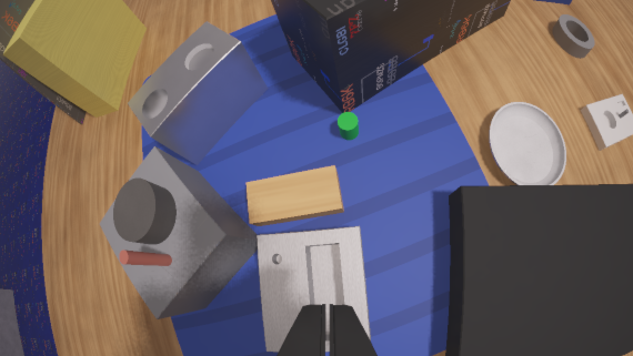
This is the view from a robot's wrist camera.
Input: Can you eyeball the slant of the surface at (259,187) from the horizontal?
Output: 0°.
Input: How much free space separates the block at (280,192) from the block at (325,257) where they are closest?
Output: 0.4in.
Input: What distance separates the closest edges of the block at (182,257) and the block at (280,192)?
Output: 0.2in.
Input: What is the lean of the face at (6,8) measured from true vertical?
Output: 11°.
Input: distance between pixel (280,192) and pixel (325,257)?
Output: 2.2in.
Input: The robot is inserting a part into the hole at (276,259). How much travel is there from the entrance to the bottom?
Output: 0.4in.
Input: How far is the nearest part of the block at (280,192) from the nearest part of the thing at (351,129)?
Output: 1.1in.
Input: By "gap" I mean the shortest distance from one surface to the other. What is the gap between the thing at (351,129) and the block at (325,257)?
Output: 2.7in.
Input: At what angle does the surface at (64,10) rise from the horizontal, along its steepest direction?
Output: 90°.
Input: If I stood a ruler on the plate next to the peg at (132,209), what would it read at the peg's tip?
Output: 0.8in.
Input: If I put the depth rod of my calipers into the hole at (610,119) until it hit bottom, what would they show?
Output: 0.3in.
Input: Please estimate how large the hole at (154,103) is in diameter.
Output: 1.0in.
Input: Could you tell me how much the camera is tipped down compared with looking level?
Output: 71°.
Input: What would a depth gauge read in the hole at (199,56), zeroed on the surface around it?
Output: 0.2in.
